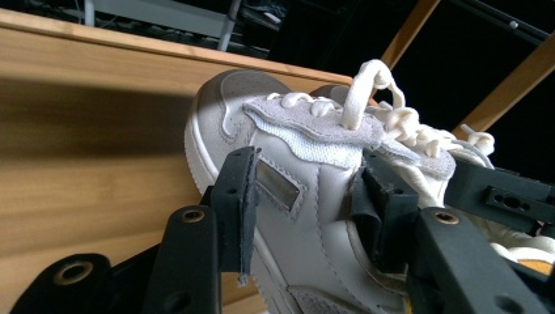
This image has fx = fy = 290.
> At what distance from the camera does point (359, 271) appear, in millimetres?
78 millimetres
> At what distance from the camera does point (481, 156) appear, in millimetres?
145 millimetres
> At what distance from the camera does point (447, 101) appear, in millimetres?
1037 millimetres
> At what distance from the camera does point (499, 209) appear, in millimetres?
132 millimetres
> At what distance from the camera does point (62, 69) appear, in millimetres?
197 millimetres
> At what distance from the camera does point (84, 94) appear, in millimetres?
190 millimetres
